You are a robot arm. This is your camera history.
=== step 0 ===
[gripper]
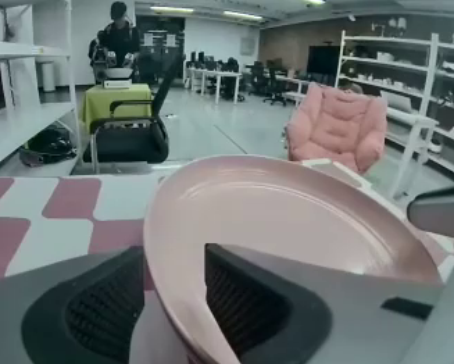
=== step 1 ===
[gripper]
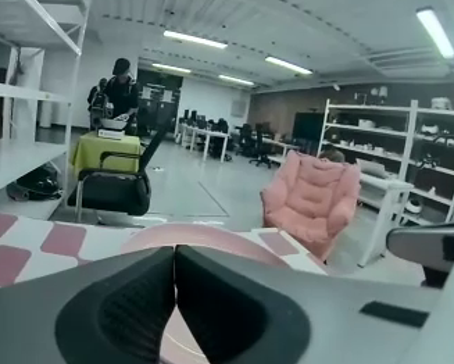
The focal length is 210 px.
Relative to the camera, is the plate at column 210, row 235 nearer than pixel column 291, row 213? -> Yep
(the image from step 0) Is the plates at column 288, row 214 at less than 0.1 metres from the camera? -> Nope
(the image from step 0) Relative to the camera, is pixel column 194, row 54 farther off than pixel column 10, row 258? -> Yep
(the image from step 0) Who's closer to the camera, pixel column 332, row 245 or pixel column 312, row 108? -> pixel column 332, row 245
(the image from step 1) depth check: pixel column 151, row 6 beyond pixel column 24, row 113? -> Yep
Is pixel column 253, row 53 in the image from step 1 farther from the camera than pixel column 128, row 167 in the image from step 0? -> Yep
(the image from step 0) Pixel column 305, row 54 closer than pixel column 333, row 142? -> Nope
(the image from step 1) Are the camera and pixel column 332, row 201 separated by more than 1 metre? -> Yep
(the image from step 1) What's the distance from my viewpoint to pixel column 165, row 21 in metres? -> 3.23
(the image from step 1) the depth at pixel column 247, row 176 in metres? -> 4.47
